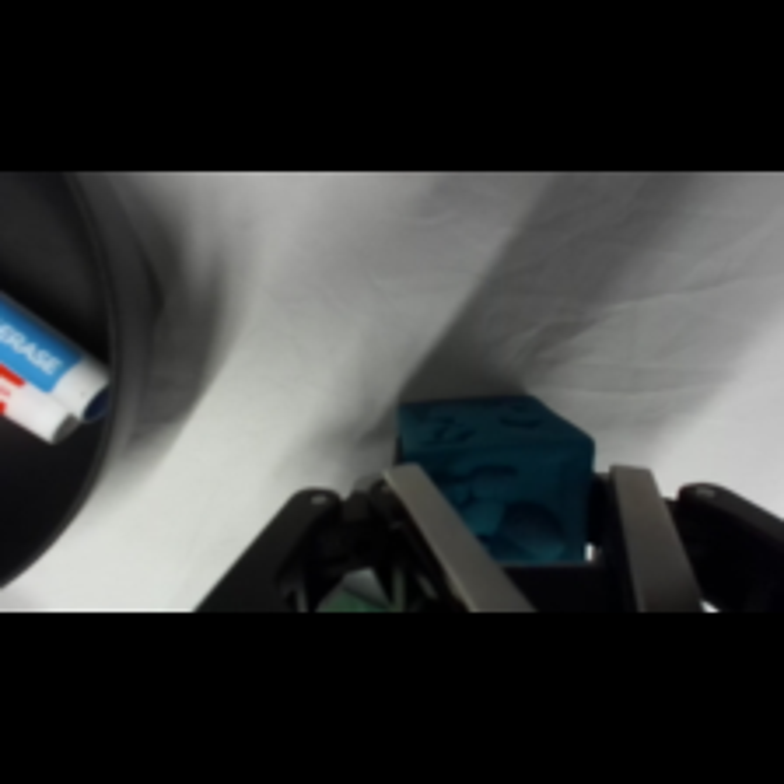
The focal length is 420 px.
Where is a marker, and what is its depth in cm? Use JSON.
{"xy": [29, 348], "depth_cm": 12.9}
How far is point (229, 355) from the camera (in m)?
0.16
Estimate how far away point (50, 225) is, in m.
0.14
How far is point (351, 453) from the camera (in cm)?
17.1
